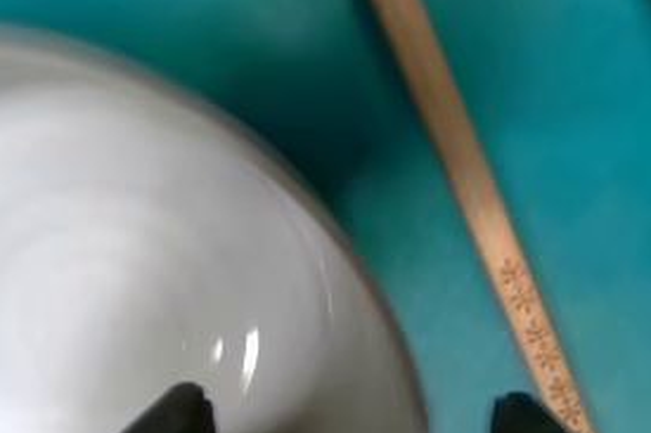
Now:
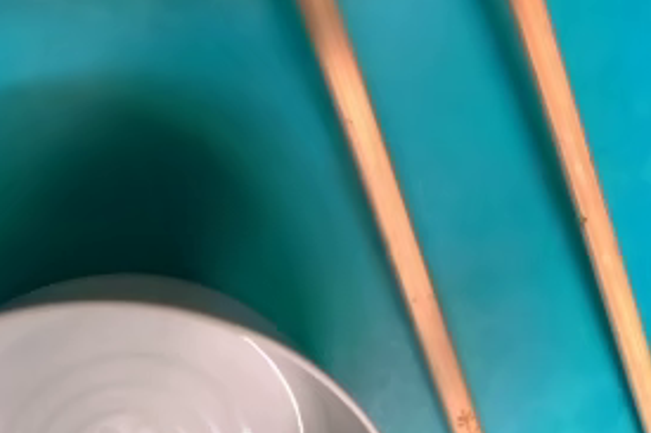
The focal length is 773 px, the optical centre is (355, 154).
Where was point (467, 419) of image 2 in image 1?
[514, 268]
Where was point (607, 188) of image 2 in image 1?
out of view
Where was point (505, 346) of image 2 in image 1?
[578, 184]
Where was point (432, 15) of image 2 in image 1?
out of view
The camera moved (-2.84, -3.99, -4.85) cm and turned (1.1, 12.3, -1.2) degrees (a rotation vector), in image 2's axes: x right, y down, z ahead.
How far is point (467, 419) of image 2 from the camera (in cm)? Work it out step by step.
Same point in image 1: (514, 268)
Lens distortion: small
Corrected for the turn = (514, 268) rotated by (-1.1, -12.3, 1.2) degrees = (344, 282)
Parallax in y = 282 - 419 = -137 px
Pixels from centre = 282 - 154 = 128 px
Depth = (focal length * move down - pixels from centre * move ahead) / parallax = (773 * (-3.99) - 128 * (-4.85)) / (-137) = (-3084.27 - (-620.8)) / (-137) = -2463.47 / (-137) = 18.0 cm
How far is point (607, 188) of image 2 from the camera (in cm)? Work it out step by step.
Same point in image 1: out of view, so can't triangulate
Depth by eye: about 19.2 cm
